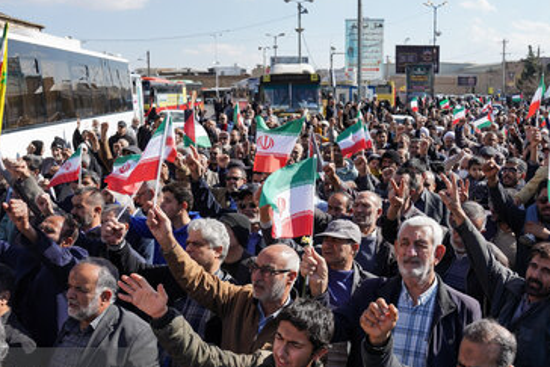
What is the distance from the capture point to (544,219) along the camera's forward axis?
6038 millimetres

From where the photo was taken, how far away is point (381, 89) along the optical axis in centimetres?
4216

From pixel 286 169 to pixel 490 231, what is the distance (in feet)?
7.58

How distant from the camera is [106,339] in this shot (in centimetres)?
347

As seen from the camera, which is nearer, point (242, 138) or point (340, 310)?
point (340, 310)

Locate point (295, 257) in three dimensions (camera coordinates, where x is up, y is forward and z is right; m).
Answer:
(-0.40, 3.76, 0.11)

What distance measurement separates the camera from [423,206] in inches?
281

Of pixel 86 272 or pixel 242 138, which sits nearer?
pixel 86 272

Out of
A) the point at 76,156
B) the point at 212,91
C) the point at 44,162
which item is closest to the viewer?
the point at 76,156

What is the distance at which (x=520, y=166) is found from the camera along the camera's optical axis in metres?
8.20

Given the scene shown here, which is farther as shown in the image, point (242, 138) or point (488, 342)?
point (242, 138)

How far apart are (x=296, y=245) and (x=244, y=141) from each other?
9.09 meters

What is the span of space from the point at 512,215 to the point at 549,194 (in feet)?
2.69

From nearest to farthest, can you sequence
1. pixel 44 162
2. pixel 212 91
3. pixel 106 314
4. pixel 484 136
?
pixel 106 314, pixel 44 162, pixel 484 136, pixel 212 91

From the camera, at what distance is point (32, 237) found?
15.0 ft

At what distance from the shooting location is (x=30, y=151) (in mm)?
11610

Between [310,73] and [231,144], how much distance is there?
13.4m

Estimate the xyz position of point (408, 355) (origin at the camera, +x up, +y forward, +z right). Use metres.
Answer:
(-0.93, 3.67, 0.72)

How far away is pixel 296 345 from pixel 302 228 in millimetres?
2267

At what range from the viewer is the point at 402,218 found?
6.35m

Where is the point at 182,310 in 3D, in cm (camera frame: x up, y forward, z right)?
(-77, 419, -56)

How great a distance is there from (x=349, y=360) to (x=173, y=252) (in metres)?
1.18

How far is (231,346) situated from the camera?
3.81 m
